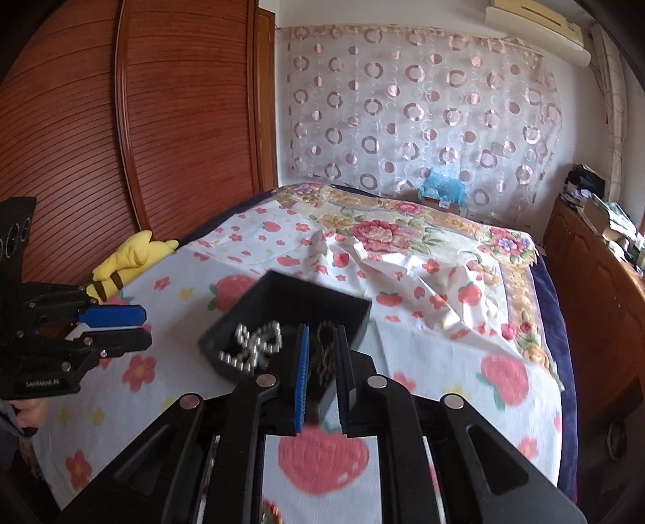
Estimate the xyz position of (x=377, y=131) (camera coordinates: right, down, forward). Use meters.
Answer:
(0.437, -1.087, 1.665)

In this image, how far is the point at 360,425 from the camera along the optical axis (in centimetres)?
6.5

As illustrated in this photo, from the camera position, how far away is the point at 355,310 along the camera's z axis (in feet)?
0.83

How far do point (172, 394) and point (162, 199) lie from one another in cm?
84.4

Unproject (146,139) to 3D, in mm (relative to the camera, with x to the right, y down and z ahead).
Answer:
(-620, -472, 625)

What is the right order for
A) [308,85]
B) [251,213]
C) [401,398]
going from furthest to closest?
[308,85]
[251,213]
[401,398]

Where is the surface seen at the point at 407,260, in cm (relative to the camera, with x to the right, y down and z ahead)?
(30.4, -4.2, 84.0)

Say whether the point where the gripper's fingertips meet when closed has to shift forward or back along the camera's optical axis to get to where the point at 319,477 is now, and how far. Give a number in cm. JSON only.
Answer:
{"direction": "forward", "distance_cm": 2.4}

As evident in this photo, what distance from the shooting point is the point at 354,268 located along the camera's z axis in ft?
2.68

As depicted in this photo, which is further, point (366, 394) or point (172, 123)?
point (172, 123)

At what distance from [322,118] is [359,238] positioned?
1.38 metres

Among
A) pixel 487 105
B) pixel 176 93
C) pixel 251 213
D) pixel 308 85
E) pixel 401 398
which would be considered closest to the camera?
pixel 401 398

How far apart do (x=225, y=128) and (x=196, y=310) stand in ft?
3.28

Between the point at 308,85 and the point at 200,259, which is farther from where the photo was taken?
the point at 308,85

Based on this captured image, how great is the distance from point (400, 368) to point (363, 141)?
191.8 centimetres

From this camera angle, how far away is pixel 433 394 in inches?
8.39

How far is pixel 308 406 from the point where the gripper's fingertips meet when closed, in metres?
0.07

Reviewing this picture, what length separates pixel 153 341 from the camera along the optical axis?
0.853ft

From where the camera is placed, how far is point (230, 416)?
5.8 centimetres

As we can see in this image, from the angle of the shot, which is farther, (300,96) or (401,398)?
(300,96)

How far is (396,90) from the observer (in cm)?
141.2

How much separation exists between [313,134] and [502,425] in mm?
2197

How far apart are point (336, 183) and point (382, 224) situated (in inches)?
44.49

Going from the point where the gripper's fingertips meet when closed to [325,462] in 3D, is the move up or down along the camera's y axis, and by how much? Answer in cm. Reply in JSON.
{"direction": "down", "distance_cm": 12.5}

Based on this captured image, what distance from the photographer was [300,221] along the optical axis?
42.48 inches

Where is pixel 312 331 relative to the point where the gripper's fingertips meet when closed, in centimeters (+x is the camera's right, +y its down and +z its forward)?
(-1.2, 3.2, 14.9)

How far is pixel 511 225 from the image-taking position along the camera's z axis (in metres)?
1.51
